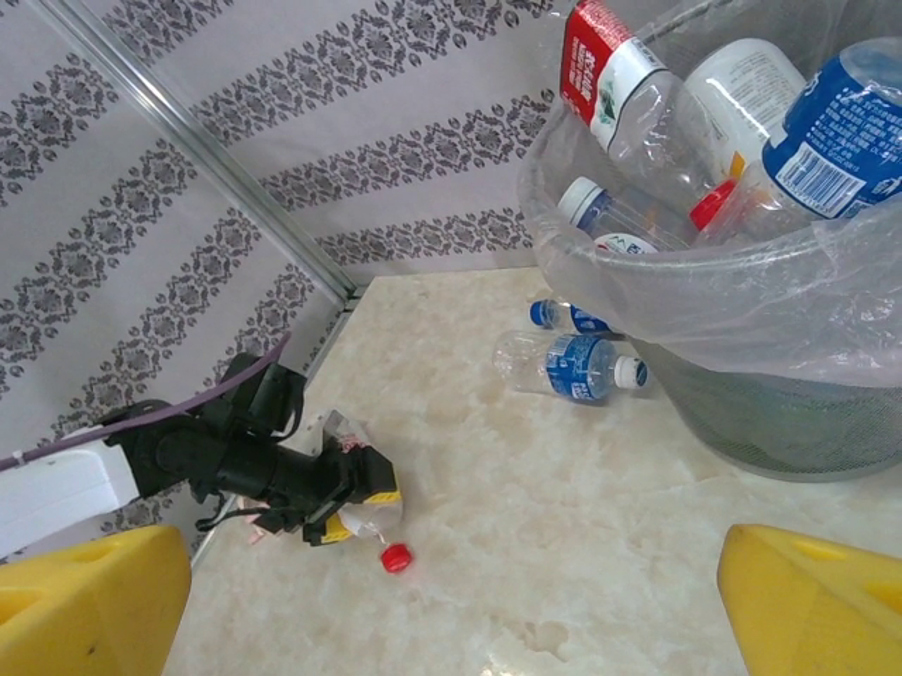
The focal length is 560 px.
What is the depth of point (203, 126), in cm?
80.2
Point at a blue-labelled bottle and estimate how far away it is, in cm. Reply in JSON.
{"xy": [574, 366], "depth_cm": 54.2}
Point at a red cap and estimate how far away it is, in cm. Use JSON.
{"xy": [706, 210], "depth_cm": 31.5}
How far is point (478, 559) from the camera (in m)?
0.538
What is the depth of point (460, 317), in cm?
78.0
